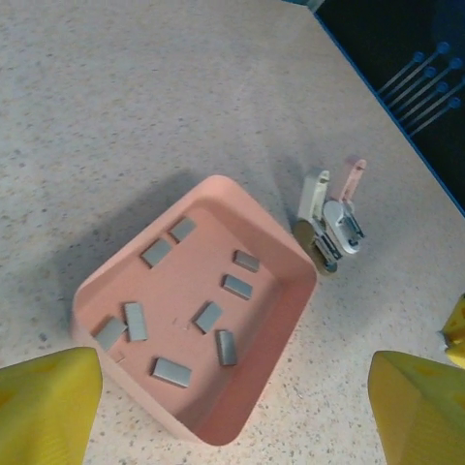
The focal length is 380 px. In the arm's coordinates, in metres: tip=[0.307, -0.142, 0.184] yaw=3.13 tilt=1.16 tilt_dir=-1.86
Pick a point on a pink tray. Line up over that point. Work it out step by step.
Pink tray: pixel (207, 412)
Going straight down, the gripper lands at: (73, 437)
Error right in the picture ≈ 0.086 m
Error up in the picture ≈ 0.022 m
Picture right, in the arm's axes = (cos(yaw), sin(yaw)) = (cos(3.13), sin(3.13)) = (-1.000, 0.012)
Picture up, in the arm's axes = (-sin(yaw), cos(yaw)) = (-0.012, -1.000)
Move = error right × picture right + error up × picture up = 0.086 × (-1.000, 0.012) + 0.022 × (-0.012, -1.000) = (-0.086, -0.021) m
Target = tip + move = (0.307, -0.142) + (-0.086, -0.021) = (0.221, -0.163) m
Length of the move = √((-0.086)² + (-0.021)²) = 0.089 m
Lined up before moving (within 0.02 m)? 0.089 ≥ 0.02, so no
